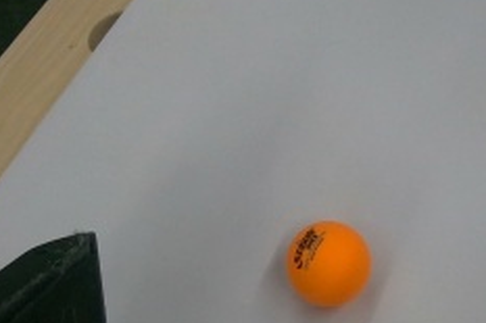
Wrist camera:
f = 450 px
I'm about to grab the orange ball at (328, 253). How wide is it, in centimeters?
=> About 3.9cm
